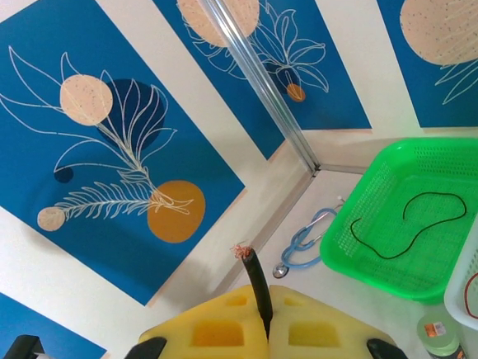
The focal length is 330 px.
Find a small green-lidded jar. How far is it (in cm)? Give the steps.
Position in the image: (437, 326)
Opposite edges: (429, 353), (458, 337)
Size in pixels = √((458 - 429)² + (353 - 337)²) = 33 px
Real size ≈ 4.5 cm
Depth = focal length × real size / size in pixels = 330 × 4.5 / 33 = 45.0 cm
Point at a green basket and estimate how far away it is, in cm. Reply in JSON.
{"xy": [413, 167], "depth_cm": 78.2}
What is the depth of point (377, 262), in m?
0.687
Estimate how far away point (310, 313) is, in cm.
7.4
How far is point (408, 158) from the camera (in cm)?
77.2
